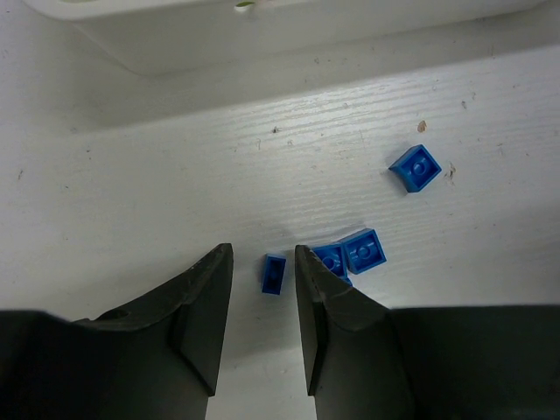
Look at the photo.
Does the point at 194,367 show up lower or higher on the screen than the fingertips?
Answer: The point at 194,367 is lower in the shot.
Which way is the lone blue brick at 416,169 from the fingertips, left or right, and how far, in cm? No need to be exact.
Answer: Probably 7 centimetres to the right.
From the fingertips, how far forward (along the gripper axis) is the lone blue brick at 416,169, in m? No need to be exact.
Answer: Approx. 0.03 metres.
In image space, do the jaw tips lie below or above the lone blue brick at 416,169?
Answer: In the frame, the jaw tips are below the lone blue brick at 416,169.
